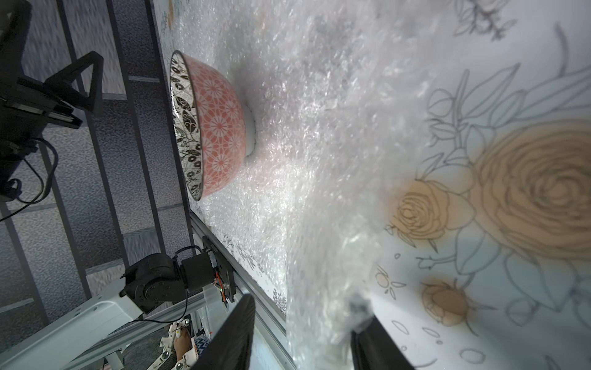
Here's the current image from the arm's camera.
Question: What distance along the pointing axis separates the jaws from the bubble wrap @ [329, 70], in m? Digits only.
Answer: 0.068

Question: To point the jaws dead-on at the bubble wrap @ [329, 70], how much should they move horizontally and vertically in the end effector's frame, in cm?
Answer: 1.6 right and 9.0 up

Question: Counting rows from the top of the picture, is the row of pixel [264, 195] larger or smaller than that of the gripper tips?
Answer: smaller

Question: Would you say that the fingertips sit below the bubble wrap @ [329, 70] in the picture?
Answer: yes

